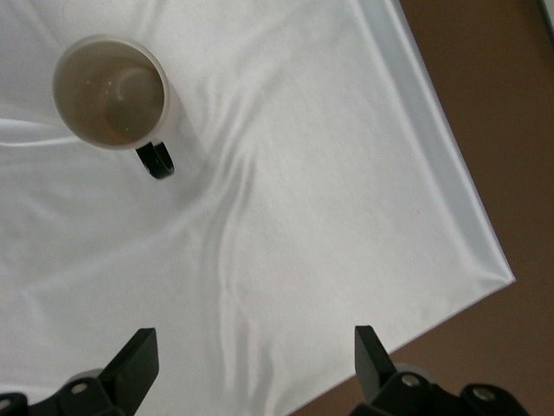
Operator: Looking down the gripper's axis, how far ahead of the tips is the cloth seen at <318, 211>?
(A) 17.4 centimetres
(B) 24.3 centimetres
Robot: B
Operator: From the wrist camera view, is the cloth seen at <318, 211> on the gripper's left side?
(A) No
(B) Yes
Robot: A
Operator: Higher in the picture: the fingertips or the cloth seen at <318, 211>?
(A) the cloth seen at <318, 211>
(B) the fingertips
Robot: A
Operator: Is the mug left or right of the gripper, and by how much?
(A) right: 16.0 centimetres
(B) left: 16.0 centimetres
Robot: B
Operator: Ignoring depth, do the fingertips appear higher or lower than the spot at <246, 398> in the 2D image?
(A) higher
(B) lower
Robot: A
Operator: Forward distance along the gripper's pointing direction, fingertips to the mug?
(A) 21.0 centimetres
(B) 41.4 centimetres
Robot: A
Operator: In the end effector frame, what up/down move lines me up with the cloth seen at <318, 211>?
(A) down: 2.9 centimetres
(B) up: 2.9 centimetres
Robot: B
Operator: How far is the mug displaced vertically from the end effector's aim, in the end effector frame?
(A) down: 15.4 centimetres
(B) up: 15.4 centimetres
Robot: B
